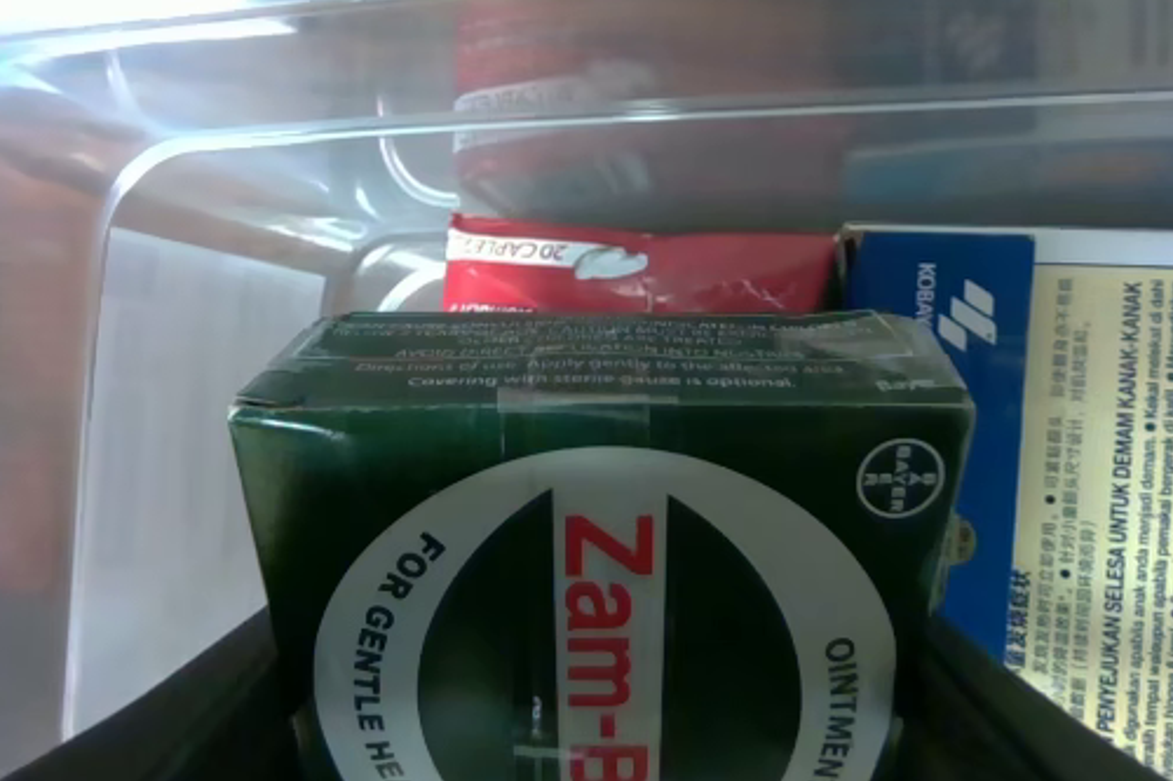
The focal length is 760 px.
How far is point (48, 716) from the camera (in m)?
0.21
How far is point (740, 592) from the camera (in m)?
0.07
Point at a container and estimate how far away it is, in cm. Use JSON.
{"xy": [160, 172], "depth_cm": 20.8}
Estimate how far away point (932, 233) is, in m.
0.13
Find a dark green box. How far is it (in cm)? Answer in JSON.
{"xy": [599, 514], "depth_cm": 6.6}
